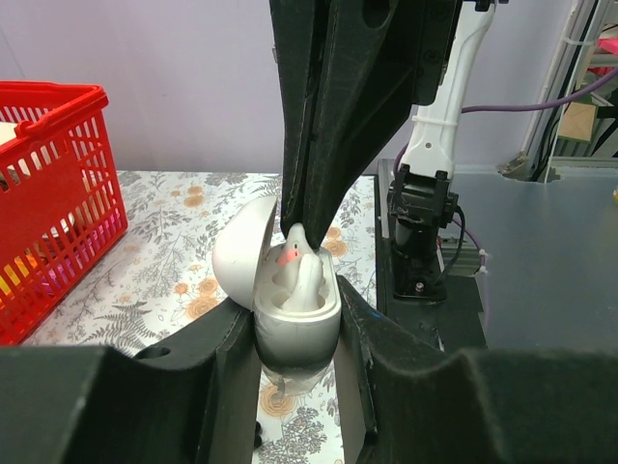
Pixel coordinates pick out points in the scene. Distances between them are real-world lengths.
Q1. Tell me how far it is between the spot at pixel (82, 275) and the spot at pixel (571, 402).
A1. Close to 649 millimetres.

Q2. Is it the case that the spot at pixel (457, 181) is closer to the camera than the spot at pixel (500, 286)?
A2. no

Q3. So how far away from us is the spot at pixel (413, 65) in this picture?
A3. 147 millimetres or so.

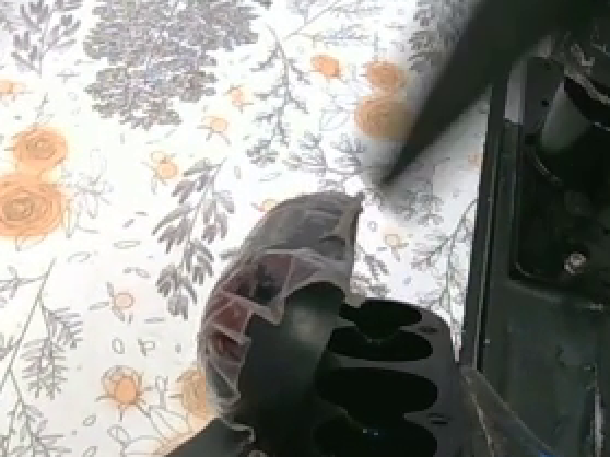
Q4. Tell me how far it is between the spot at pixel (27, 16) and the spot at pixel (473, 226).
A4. Close to 299 millimetres.

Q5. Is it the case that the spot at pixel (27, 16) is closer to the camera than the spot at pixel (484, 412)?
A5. no

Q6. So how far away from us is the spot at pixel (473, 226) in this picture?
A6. 493 millimetres or so.

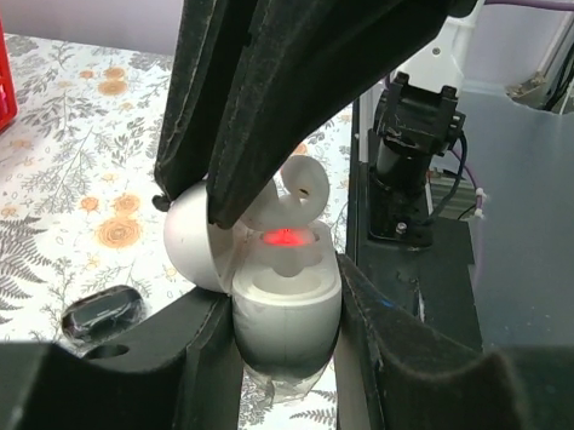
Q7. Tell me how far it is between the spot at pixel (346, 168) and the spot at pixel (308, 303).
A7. Close to 509 millimetres.

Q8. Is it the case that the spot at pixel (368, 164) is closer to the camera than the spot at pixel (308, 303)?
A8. no

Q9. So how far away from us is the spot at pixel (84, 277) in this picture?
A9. 451 millimetres or so.

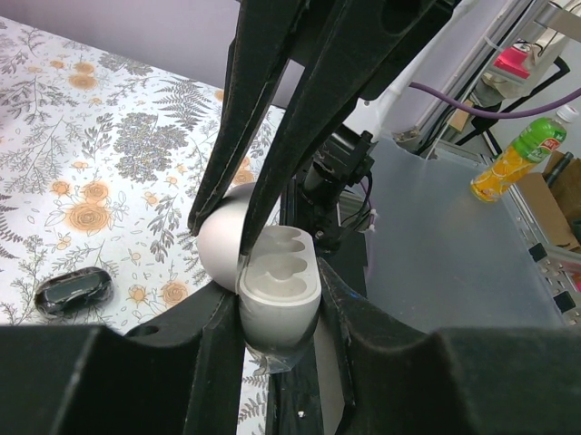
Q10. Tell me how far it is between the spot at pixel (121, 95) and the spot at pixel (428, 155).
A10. Close to 623 millimetres.

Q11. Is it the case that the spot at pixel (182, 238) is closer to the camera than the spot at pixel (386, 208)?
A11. yes

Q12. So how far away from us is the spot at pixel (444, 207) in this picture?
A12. 689 millimetres or so.

